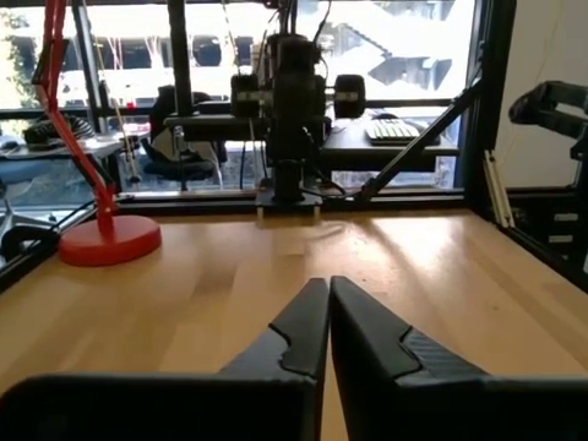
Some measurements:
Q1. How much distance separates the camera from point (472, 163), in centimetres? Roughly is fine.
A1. around 74 centimetres

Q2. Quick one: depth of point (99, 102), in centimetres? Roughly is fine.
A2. around 317 centimetres

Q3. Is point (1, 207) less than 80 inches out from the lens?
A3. no

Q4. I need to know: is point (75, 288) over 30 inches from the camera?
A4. no

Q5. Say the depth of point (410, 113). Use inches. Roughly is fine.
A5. around 134 inches

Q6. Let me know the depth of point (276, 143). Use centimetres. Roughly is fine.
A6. around 71 centimetres

